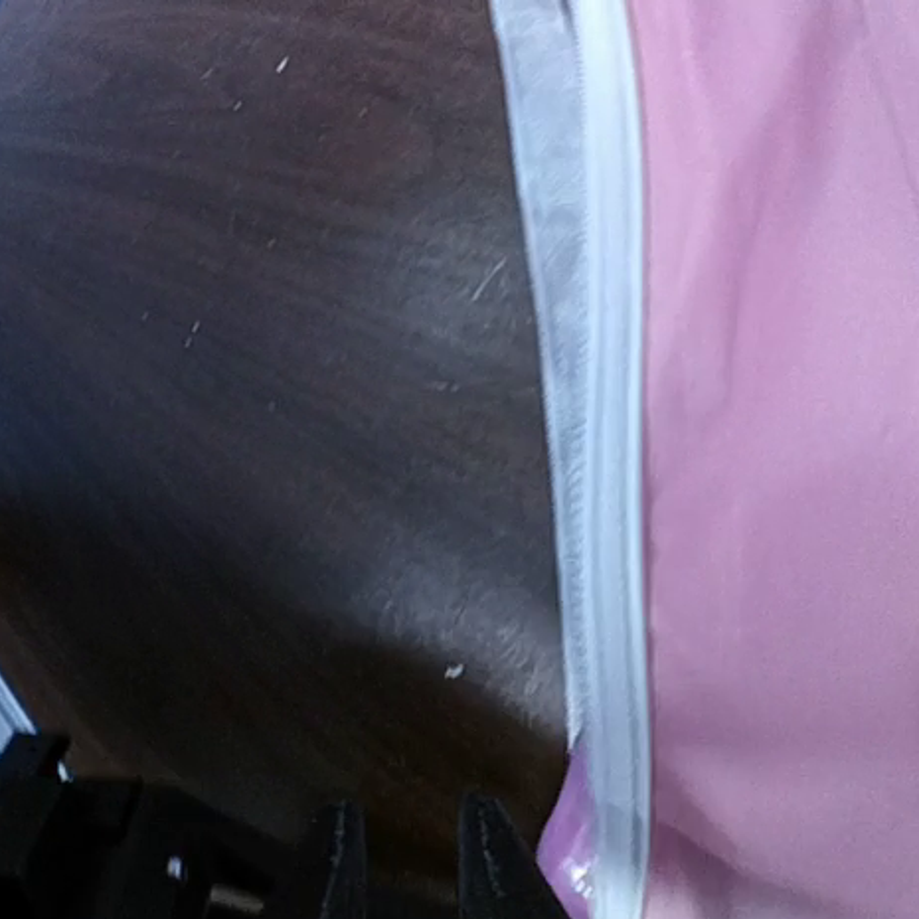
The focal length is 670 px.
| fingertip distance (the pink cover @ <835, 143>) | 6.0 in |
